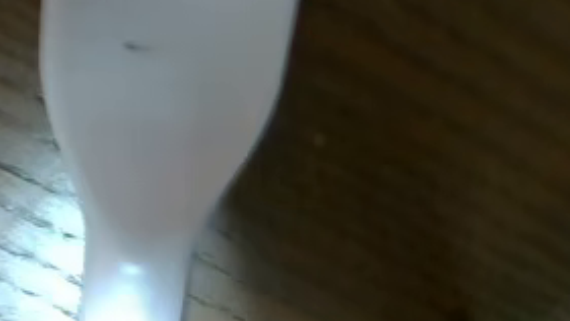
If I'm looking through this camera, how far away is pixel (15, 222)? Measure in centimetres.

8.1 centimetres

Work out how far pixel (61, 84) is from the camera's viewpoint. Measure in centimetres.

7.0 centimetres

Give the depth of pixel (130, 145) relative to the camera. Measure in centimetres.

7.4 centimetres

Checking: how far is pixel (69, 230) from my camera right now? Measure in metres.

0.083 metres

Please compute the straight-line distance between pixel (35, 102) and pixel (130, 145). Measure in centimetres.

1.2 centimetres

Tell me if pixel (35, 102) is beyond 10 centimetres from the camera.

no

